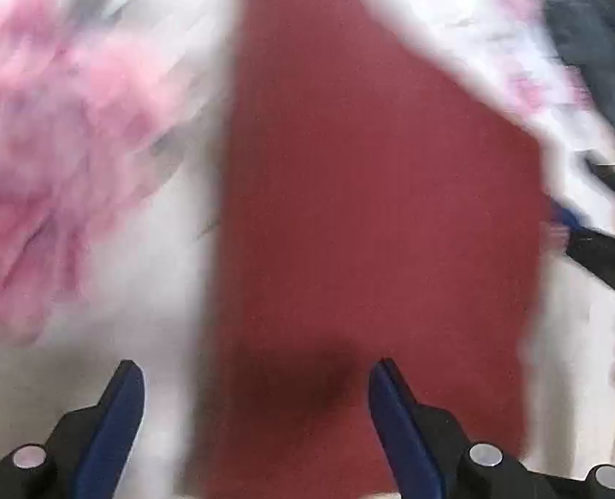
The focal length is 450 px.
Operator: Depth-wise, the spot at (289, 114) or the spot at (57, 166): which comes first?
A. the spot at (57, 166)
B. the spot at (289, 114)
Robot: A. the spot at (57, 166)
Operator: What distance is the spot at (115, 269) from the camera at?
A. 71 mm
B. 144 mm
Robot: B. 144 mm
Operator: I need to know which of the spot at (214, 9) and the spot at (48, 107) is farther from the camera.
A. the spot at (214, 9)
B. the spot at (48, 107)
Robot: A. the spot at (214, 9)
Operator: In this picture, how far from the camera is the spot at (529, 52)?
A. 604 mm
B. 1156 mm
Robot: A. 604 mm
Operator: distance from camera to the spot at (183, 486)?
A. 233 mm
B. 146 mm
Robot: B. 146 mm
